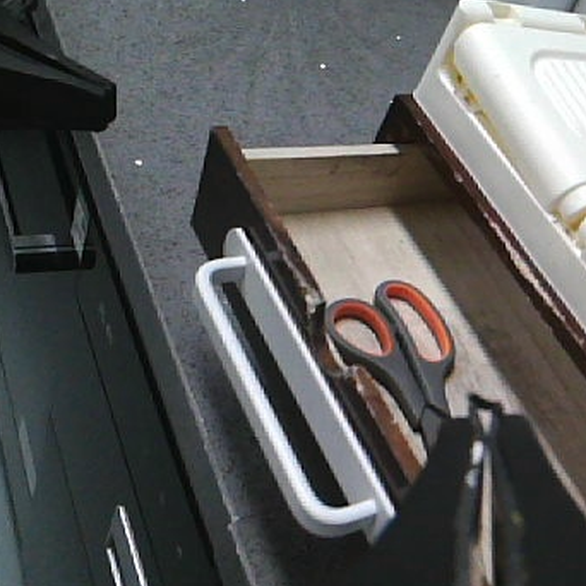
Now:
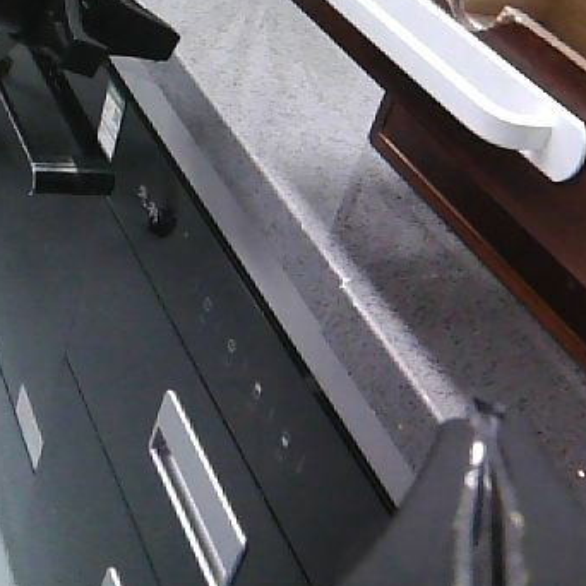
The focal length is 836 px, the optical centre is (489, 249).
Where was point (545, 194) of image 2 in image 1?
hidden
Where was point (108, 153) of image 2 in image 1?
[78, 253]
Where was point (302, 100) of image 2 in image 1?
hidden
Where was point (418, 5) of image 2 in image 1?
[284, 326]
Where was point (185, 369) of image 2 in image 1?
[130, 494]
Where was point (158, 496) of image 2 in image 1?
out of view
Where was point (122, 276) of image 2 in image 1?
[87, 377]
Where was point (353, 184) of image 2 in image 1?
hidden
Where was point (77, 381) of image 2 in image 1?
[58, 445]
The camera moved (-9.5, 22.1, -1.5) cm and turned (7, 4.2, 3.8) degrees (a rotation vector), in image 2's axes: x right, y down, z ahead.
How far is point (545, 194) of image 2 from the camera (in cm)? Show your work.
Same point in image 1: hidden, so can't triangulate
Estimated depth ≈ 38.0 cm
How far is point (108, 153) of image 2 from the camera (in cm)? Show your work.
Same point in image 1: (78, 253)
Lens distortion: small
Corrected for the turn = (78, 253) rotated by (-7, -4.2, -3.8) degrees = (-1, 389)
Shift in y = 389 - 153 = 236 px
Pixels from centre = 389 - 249 = 140 px
Depth = (focal length × move down - pixels from centre × move ahead) / shift = (836 × 22.1 - 140 × (-1.5)) / 236 = (18475.6 - (-210)) / 236 = 18685.6 / 236 = 79.2 cm
